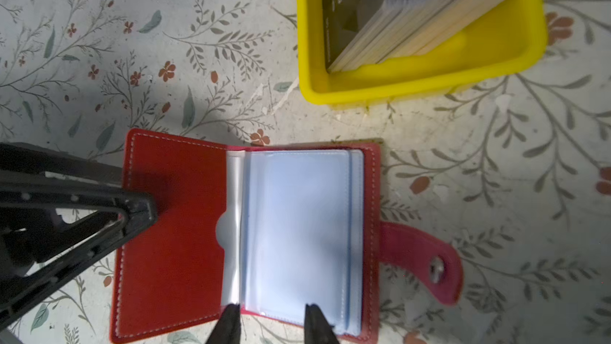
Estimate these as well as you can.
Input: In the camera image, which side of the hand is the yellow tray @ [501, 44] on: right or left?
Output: Right
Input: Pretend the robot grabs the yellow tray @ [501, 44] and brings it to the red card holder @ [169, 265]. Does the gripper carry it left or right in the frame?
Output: Left
